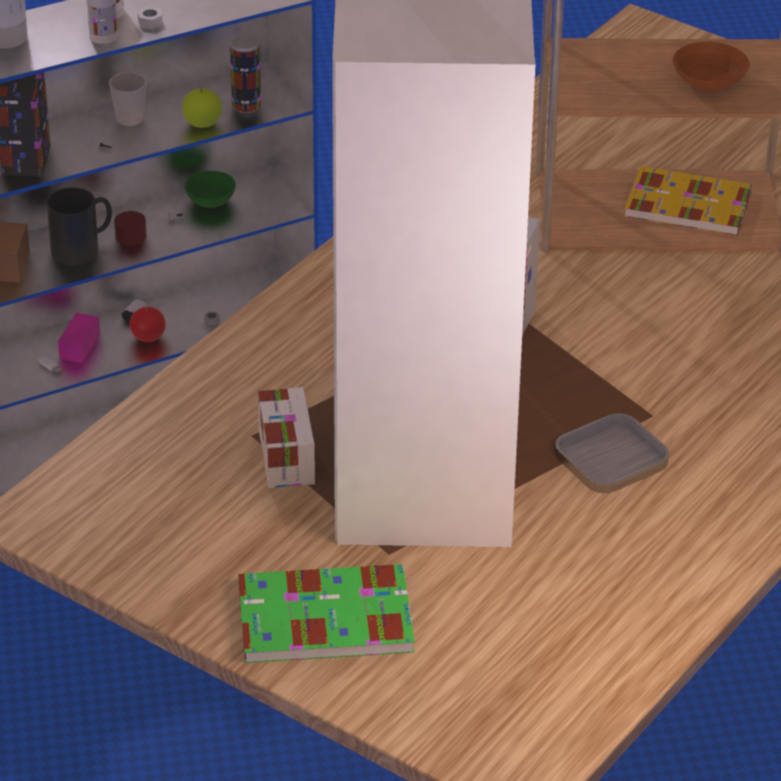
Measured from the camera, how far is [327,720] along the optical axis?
3.394m

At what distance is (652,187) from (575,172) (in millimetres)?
132

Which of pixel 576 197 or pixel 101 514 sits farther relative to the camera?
pixel 576 197

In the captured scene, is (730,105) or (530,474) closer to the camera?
(530,474)

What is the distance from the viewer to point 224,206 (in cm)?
502.0

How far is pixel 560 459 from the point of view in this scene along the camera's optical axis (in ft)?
12.401

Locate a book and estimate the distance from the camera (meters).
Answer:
(688, 200), 4.237 meters

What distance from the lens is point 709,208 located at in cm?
422.0

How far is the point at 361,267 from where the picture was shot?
335.8 centimetres

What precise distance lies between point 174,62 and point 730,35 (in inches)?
75.20

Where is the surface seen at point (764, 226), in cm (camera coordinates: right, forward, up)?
(57.5, 421.2, 25.3)

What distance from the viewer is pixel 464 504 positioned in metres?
3.599

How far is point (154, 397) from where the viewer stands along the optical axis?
3.885 meters

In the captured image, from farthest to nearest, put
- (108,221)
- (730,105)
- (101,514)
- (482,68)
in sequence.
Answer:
(108,221), (730,105), (101,514), (482,68)

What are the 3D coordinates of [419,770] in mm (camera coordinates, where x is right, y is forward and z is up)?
(35, 3330, -462)

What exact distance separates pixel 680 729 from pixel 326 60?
7.231ft

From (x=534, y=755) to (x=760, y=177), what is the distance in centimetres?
130.7

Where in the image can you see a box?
(286, 437)

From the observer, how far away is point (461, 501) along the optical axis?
3.596 meters
